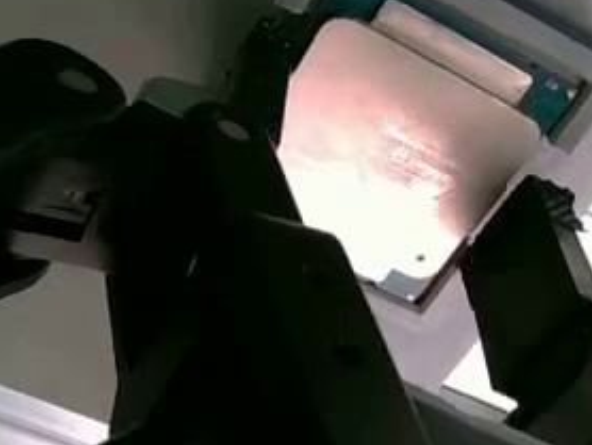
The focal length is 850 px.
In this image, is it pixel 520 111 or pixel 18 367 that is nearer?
pixel 520 111

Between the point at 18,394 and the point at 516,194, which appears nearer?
the point at 516,194

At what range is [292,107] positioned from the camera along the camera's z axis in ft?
0.462

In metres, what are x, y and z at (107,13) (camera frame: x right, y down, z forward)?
(-0.033, -0.037, 0.149)

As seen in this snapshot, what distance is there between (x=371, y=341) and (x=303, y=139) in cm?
6.6

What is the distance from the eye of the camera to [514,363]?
0.134 m

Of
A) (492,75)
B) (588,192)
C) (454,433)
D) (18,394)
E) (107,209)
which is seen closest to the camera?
(454,433)

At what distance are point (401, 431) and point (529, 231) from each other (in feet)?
0.247

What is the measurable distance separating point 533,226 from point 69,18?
0.291ft

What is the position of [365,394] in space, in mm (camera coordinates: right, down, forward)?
(6, 16, 76)

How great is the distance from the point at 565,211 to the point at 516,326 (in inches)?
0.87

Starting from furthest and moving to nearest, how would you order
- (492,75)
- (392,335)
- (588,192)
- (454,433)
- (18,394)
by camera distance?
(18,394)
(392,335)
(588,192)
(492,75)
(454,433)

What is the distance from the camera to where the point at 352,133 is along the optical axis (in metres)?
0.142

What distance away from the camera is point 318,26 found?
13.4cm

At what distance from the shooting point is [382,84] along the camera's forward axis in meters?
0.137

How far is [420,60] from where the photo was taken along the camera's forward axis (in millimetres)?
135

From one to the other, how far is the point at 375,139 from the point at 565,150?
0.109 feet

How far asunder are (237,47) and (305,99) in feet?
0.066

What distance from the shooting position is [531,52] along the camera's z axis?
0.447 feet

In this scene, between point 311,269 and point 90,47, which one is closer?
point 311,269

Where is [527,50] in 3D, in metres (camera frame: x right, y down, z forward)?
(0.038, -0.028, 0.136)

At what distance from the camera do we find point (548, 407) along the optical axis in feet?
0.392

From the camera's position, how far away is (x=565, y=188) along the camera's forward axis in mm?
149
